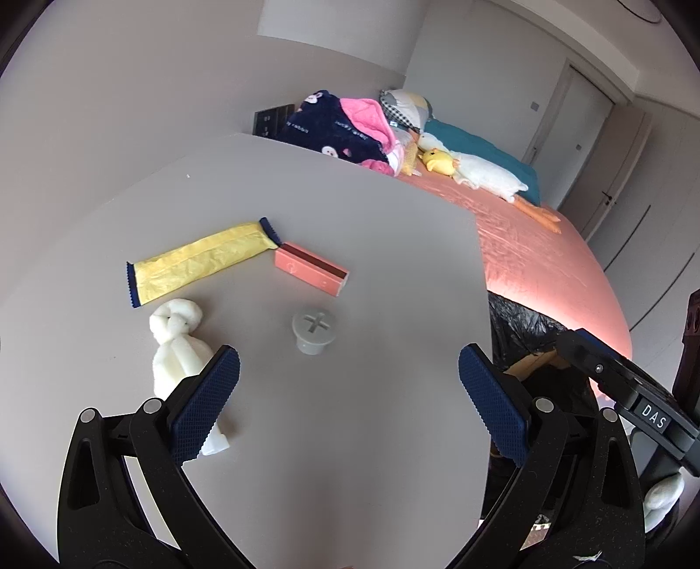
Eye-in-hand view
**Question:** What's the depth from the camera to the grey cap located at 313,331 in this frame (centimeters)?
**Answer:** 17.6 centimeters or so.

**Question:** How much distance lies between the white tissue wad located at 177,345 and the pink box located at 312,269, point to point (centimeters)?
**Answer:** Approximately 12.5 centimeters.

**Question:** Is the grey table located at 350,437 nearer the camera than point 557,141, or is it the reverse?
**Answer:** Should be the grey table located at 350,437.

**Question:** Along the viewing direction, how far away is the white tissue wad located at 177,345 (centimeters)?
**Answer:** 13.8 centimeters.

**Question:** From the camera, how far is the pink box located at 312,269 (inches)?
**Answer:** Around 8.9 inches.

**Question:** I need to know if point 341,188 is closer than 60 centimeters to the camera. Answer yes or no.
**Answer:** yes

